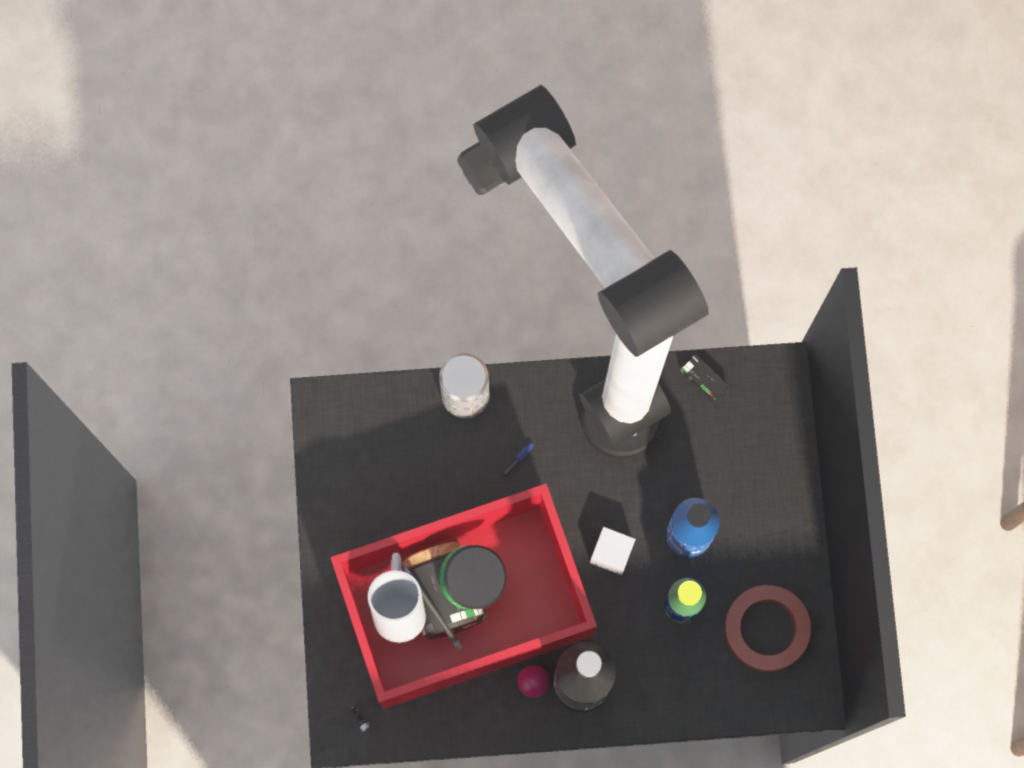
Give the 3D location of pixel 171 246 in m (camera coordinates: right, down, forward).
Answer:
(-0.596, -0.240, 4.011)

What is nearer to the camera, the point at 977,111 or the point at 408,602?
the point at 408,602

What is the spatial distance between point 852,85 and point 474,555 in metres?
1.463

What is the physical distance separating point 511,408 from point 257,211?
39.85 inches

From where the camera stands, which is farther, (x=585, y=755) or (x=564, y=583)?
(x=585, y=755)

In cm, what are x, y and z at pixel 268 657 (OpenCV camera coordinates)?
(-41.0, 46.0, 385.9)

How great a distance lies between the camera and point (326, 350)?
13.030 ft

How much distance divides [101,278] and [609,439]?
1301mm

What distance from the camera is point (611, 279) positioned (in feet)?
8.289

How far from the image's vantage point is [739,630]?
309.2 centimetres

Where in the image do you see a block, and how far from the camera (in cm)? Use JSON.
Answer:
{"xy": [612, 550], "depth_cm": 309.2}

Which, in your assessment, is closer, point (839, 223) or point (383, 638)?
point (383, 638)

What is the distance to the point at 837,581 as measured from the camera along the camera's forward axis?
3072 millimetres

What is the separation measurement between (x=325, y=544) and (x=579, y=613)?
0.362 meters

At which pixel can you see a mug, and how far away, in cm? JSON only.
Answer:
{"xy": [396, 604], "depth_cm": 304.1}

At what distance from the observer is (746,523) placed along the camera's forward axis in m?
3.147

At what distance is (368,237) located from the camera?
4.015m

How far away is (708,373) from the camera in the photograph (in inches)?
124.77

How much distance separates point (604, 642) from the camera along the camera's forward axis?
3112mm
